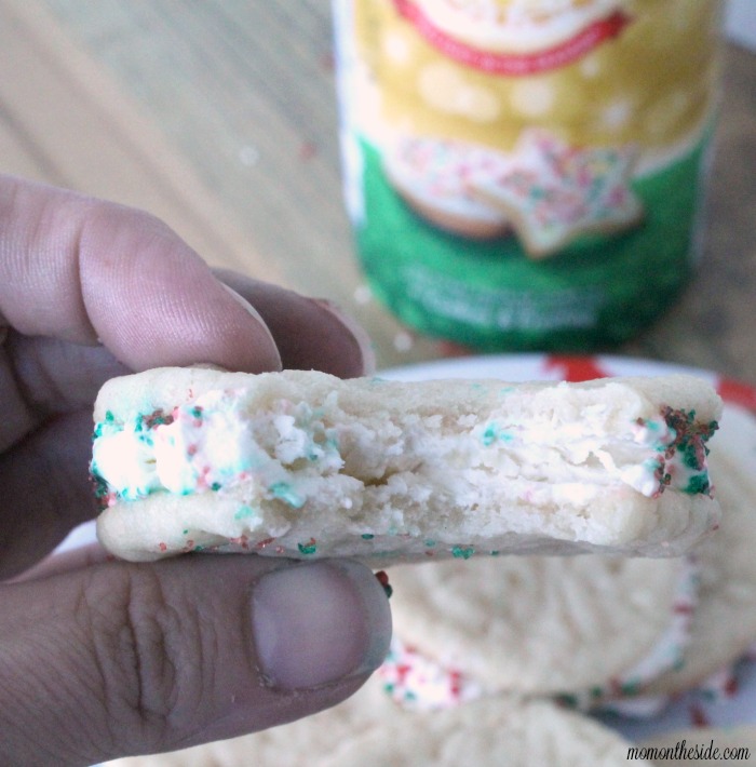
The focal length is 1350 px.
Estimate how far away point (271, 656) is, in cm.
15.9
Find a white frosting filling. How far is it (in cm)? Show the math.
Location: (342, 447)
Endpoints: (96, 447), (701, 452)
Apparent size = √((701 - 96)² + (452 - 447)²) = 605 px
True size ≈ 6.4 cm
Distance = focal length · true size / apparent size = 1350 · 6.4 / 605 = 14.3 cm
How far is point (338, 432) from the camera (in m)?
0.14
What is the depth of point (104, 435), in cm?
14.8
